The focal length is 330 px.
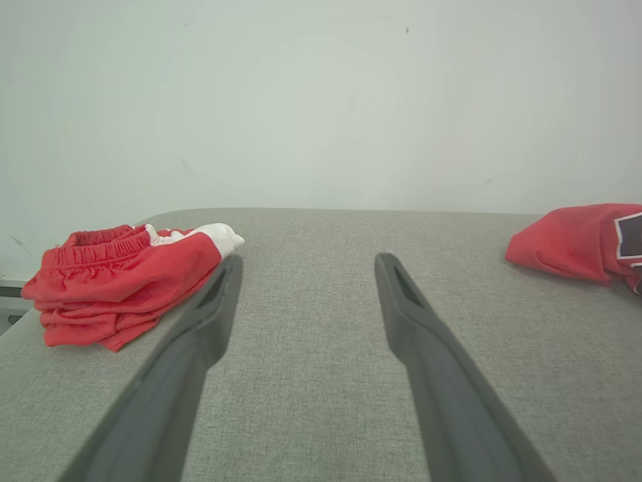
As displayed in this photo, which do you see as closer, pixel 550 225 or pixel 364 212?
pixel 550 225

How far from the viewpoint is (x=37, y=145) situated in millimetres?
634

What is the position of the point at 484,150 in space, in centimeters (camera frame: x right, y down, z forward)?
(30.0, -16.7, 61.8)

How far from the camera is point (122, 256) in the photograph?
27.0 centimetres

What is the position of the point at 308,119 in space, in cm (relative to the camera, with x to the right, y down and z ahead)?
(-2.3, -22.2, 60.3)

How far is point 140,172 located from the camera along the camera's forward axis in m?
0.652

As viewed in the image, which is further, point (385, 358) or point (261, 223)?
point (261, 223)

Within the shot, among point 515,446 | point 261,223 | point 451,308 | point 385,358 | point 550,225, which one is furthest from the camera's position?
point 261,223

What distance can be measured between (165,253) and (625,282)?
42.5 centimetres

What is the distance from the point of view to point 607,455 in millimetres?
185

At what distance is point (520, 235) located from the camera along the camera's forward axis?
0.338 metres

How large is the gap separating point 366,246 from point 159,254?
221 millimetres

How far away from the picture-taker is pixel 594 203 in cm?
64.8

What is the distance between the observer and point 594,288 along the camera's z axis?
30.9 centimetres

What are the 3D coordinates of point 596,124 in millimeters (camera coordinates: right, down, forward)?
(488, -206, 591)

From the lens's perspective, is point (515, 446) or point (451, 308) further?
point (451, 308)

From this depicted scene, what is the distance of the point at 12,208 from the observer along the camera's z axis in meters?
0.692

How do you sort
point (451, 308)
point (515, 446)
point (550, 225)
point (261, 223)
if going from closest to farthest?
point (515, 446) → point (451, 308) → point (550, 225) → point (261, 223)

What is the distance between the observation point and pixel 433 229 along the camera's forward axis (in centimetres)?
42.6

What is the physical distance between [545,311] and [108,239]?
390mm

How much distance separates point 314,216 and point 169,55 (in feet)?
1.316

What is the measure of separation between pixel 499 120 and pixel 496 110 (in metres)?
0.019

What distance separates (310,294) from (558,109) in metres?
0.579
